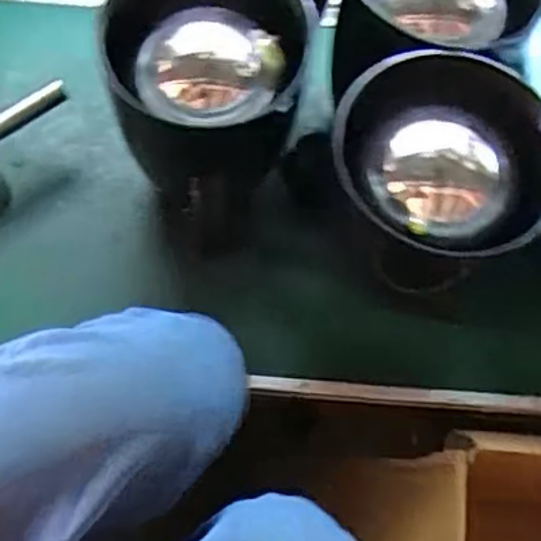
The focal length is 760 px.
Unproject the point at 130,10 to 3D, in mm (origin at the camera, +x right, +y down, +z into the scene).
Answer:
(-89, -166, 473)

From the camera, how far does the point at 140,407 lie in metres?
0.42

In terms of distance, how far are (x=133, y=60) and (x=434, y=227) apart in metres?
0.21

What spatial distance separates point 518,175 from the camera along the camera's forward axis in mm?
442

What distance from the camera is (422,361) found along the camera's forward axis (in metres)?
0.60

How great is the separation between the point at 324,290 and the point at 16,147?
10.96 inches

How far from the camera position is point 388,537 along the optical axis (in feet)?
1.75

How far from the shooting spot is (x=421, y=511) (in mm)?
526

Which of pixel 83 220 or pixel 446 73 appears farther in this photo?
pixel 83 220

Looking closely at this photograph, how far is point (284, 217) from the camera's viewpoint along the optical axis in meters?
0.56

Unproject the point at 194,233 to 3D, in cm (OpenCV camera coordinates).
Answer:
(-5.8, -2.8, 57.9)

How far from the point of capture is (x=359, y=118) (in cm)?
44.5

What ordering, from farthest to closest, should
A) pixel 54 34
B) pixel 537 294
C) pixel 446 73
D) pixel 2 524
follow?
pixel 54 34
pixel 537 294
pixel 446 73
pixel 2 524

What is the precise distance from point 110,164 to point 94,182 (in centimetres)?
2.0

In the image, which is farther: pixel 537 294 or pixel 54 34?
pixel 54 34

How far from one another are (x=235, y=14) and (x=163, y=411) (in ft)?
0.80

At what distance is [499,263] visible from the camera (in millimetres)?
575

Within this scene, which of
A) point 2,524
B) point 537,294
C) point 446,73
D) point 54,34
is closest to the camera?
point 2,524

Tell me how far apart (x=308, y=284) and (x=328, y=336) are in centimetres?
4.7

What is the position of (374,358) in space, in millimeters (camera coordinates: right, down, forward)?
(82, 69, 604)

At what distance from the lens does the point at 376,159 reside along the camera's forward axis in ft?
1.47

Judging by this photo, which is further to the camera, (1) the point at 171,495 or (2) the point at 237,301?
(2) the point at 237,301

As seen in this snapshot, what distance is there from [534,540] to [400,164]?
55.8 centimetres
